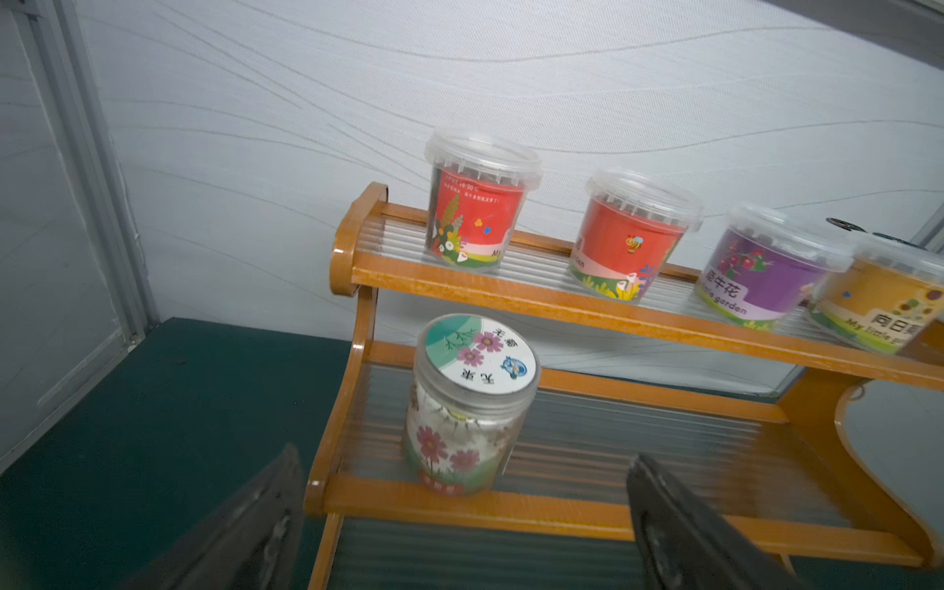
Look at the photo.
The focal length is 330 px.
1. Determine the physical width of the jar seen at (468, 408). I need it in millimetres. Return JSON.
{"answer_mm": 73}
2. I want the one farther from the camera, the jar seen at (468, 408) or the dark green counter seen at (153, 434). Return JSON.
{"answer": "dark green counter"}
